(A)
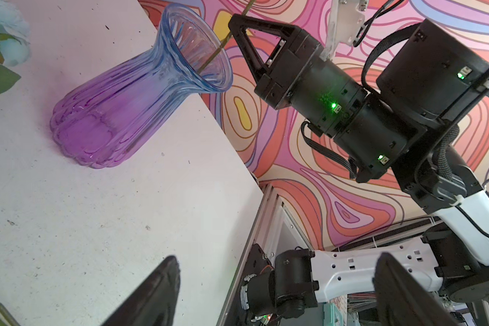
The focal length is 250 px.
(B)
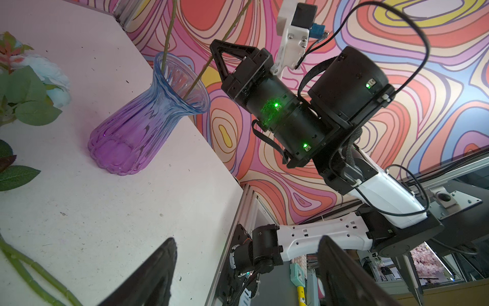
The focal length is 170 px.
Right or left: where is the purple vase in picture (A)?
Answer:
Left
